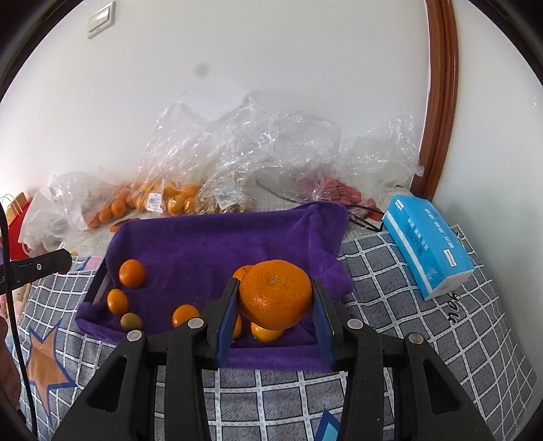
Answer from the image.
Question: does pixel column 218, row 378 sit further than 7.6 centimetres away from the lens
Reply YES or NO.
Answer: YES.

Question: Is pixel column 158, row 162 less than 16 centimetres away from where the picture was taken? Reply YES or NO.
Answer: NO.

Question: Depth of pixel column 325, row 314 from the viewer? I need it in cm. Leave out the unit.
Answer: 8.6

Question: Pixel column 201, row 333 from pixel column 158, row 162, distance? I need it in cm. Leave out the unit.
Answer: 38.6

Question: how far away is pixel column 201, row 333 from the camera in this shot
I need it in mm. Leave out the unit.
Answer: 71

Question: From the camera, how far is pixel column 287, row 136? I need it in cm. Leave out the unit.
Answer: 22.2

